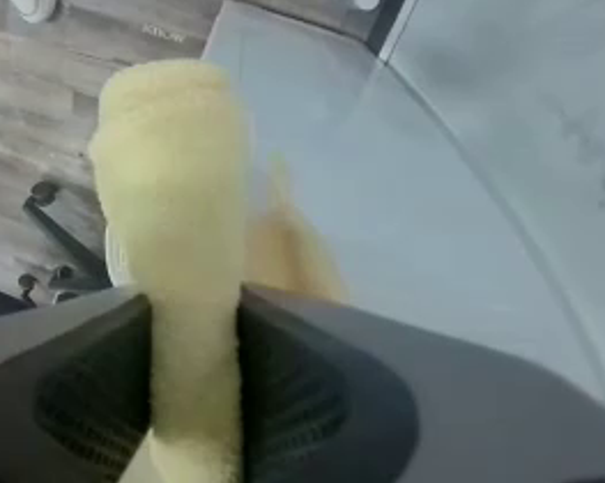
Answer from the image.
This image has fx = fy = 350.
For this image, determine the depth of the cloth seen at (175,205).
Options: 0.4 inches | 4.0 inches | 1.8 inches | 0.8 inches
4.0 inches

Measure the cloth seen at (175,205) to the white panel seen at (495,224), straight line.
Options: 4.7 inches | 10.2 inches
10.2 inches

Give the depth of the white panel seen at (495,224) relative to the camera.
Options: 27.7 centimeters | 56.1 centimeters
27.7 centimeters

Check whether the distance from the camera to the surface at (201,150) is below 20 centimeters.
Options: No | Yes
Yes

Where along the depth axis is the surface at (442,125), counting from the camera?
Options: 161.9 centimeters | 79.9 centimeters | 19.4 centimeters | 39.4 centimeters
39.4 centimeters

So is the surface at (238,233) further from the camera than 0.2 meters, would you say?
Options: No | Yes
No

